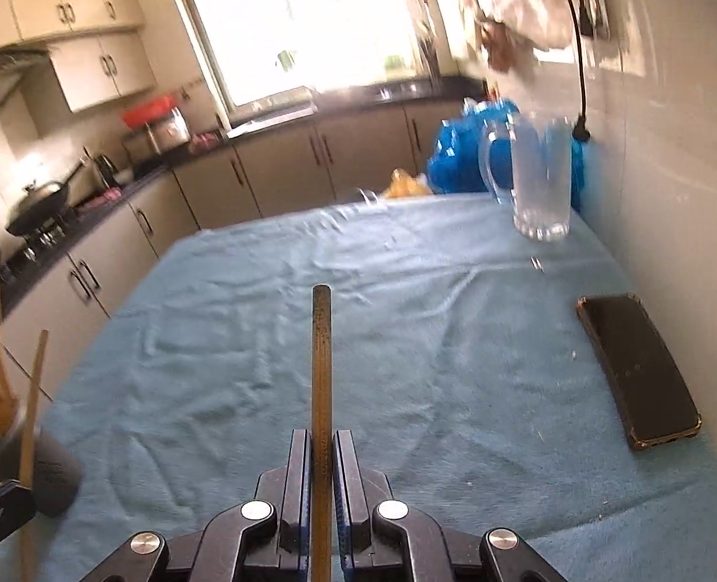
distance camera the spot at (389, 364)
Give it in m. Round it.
Around 0.30 meters.
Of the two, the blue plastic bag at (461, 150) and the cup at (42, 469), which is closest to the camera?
The cup is closer to the camera.
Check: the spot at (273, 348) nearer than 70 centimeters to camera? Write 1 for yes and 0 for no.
1
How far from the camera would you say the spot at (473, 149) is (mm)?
I'd say 678 millimeters.
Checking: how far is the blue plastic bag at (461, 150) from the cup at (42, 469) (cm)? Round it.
approx 84 centimeters
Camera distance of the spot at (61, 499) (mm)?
196 millimeters from the camera.
